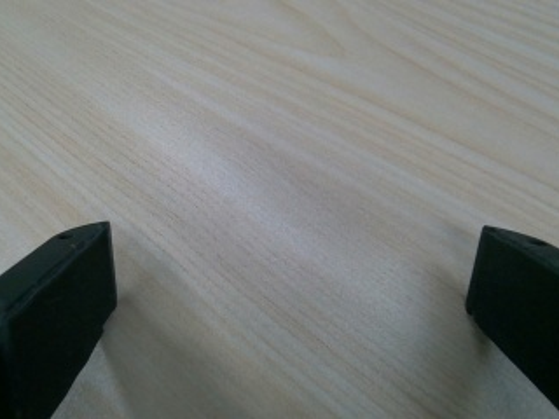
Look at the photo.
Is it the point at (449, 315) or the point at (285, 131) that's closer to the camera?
point at (449, 315)
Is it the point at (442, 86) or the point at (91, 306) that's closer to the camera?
point at (91, 306)
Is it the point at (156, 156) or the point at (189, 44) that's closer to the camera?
point at (156, 156)
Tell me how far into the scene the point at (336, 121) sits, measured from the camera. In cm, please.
13
